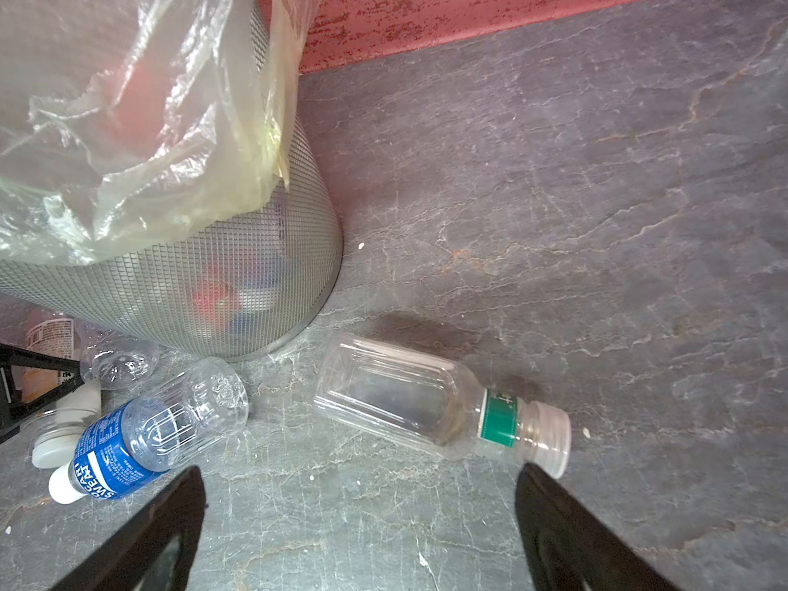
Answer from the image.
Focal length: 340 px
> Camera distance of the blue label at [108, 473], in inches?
10.0 inches.
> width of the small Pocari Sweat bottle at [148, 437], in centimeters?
5.9 centimeters.
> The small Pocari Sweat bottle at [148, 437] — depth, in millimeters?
256 millimeters.
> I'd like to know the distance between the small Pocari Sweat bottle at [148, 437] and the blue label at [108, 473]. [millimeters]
38 millimeters.
